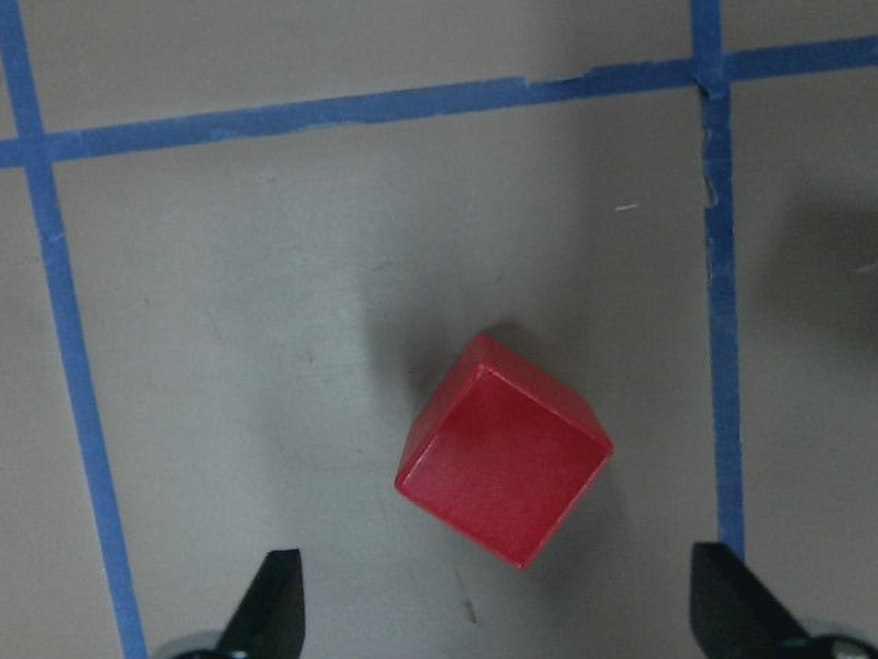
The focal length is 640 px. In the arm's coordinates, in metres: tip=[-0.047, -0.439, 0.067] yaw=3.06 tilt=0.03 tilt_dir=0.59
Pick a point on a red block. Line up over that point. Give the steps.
Red block: pixel (504, 449)
Going straight down, the gripper lands at: (487, 510)
Gap right in the picture ≈ 0.006 m
Gap up in the picture ≈ 0.019 m
Picture right, in the arm's axes = (cos(yaw), sin(yaw)) = (cos(3.06), sin(3.06)) = (-0.997, 0.082)
Picture up, in the arm's axes = (-sin(yaw), cos(yaw)) = (-0.082, -0.997)
Move = gap right * picture right + gap up * picture up = 0.006 * (-0.997, 0.082) + 0.019 * (-0.082, -0.997) = (-0.008, -0.018) m
Target = tip + move = (-0.047, -0.439) + (-0.008, -0.018) = (-0.055, -0.457) m
Length of the move = sqrt((-0.008)^2 + (-0.018)^2) = 0.01970 m
Lined up already (within 0.02 m)? 0.01970 < 0.02, so yes
